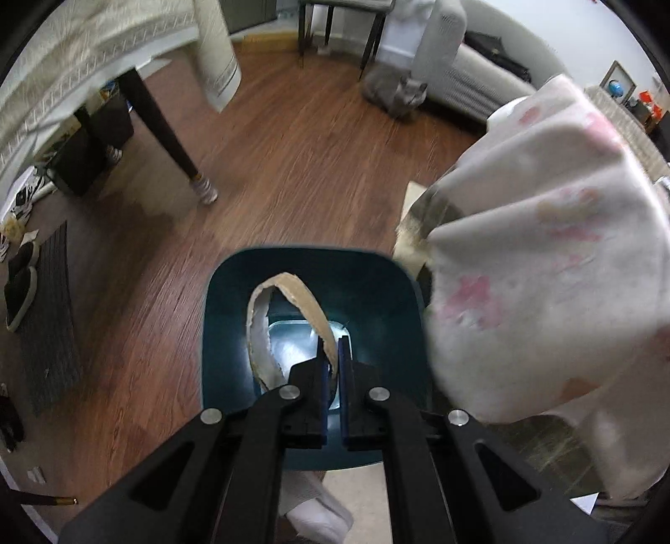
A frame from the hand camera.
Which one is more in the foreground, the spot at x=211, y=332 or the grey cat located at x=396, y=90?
the spot at x=211, y=332
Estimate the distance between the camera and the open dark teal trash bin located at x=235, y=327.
0.326 metres
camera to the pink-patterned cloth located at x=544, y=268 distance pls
0.126 metres
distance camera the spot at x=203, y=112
0.750 metres
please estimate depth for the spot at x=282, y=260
0.289 metres
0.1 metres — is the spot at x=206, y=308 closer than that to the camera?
no
